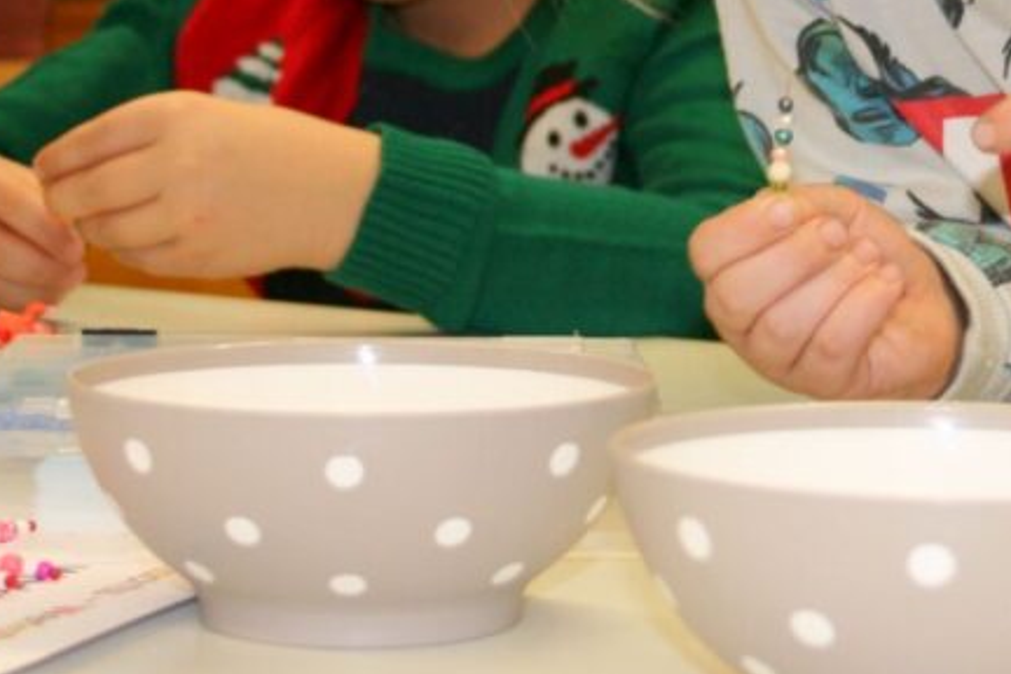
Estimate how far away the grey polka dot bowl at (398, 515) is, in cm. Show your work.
Endpoints: (68, 397), (658, 397)
Real size ≈ 13.6 cm
Size in the image = 658 − 68 = 590 px
Focal length ≈ 2450 px
Distance from the camera = focal length × real size / size in the image = 2450 × 13.6 / 590 = 56.5 cm
